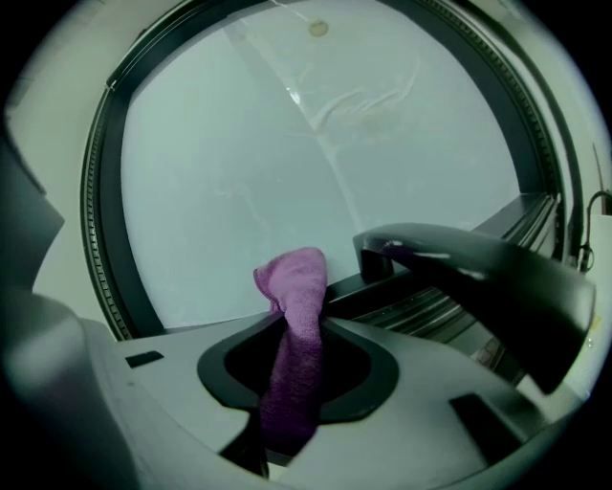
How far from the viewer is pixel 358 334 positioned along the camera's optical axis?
64mm

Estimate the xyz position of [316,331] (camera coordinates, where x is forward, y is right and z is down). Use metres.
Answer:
(0.086, 0.006, 0.058)

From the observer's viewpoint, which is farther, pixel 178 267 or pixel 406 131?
pixel 178 267

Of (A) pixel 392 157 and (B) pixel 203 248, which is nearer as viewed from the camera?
(A) pixel 392 157

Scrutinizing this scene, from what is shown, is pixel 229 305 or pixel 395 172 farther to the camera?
pixel 229 305

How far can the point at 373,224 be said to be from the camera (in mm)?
142

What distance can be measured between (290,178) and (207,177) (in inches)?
4.04

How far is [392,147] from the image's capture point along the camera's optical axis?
0.13 meters

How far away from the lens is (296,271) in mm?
112

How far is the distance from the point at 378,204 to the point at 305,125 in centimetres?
11.5

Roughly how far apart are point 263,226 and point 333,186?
0.276ft

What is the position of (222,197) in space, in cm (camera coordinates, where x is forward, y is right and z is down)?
(14.8, -9.7, -5.2)

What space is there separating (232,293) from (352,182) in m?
0.19

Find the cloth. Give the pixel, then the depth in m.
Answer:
[297, 345], 0.082 m

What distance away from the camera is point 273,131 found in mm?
134

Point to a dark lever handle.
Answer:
[478, 278]

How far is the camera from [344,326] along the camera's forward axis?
7.4 centimetres

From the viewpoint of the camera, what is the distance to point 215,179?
0.14 metres

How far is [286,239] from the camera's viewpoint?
15.1cm
